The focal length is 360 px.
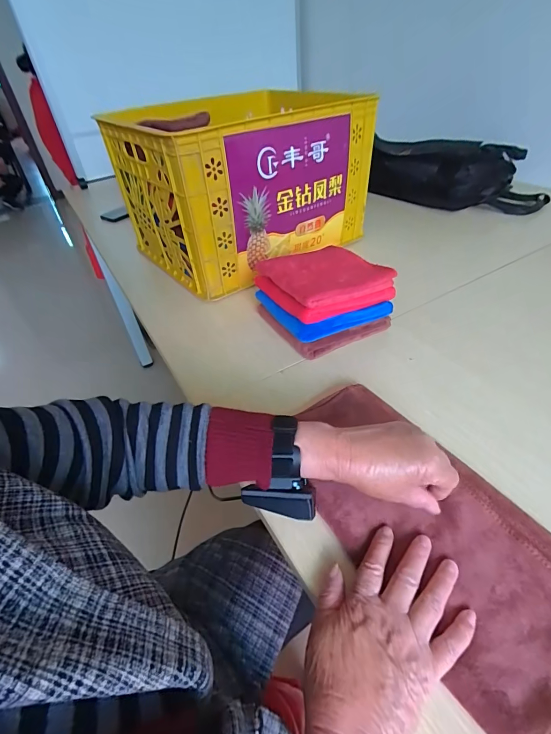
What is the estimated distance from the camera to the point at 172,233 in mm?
745

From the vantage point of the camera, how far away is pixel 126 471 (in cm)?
31.2

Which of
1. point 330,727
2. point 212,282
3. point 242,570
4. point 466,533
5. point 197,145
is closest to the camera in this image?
point 330,727

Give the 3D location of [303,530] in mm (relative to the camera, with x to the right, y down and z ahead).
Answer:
(28, 163, 361)

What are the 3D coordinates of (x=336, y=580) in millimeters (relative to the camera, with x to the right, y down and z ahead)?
(53, 185, 314)

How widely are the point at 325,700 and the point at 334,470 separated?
155 mm

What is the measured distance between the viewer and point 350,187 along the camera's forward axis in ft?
2.740

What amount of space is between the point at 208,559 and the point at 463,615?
322 mm

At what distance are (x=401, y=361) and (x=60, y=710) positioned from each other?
57.8 centimetres

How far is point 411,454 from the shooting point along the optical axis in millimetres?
319

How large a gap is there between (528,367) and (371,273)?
290 millimetres

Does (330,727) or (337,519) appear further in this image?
(337,519)

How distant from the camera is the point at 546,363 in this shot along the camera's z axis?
56.8cm

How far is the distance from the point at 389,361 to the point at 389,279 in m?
0.141

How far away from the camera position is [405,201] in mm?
1237

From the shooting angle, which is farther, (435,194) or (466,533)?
(435,194)

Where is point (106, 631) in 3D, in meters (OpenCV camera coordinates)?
(-0.083, 0.130, 0.177)

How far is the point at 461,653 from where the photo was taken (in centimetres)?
26.6

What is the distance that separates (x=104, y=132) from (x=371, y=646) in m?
1.027

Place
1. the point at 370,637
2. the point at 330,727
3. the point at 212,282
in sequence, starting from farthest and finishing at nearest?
the point at 212,282 > the point at 370,637 > the point at 330,727

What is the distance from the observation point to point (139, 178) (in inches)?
30.19

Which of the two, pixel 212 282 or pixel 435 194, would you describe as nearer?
pixel 212 282

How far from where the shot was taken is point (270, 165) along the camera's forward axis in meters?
0.673
